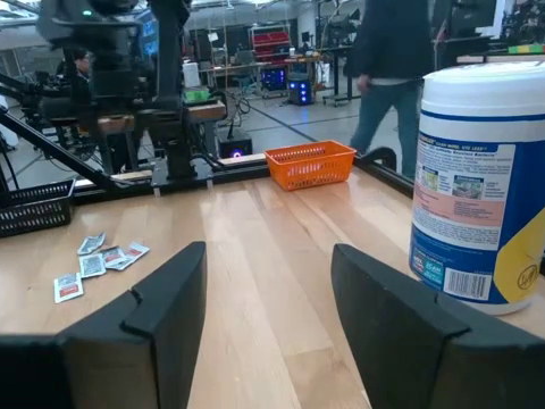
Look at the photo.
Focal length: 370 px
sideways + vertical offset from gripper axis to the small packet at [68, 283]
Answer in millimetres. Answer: 217 mm left, 196 mm down.
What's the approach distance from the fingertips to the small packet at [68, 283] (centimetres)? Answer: 30.0 cm.
